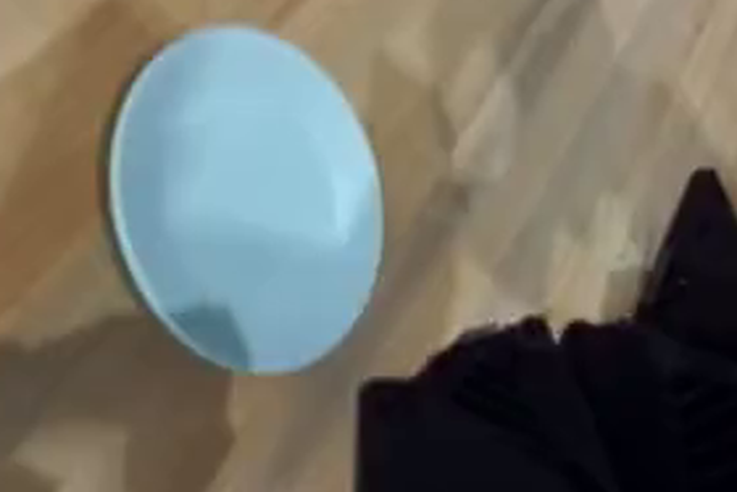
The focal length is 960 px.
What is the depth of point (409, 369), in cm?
37.0
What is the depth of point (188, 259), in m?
0.294
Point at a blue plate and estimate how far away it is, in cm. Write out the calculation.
Pixel: (246, 198)
Opposite edges: (244, 27), (244, 372)
Size in pixels = 372 − 27 = 345 px
Actual size ≈ 11.3 cm
Distance from the camera = focal length × actual size / size in pixels = 960 × 11.3 / 345 = 31.4 cm
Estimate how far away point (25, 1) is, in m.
0.270
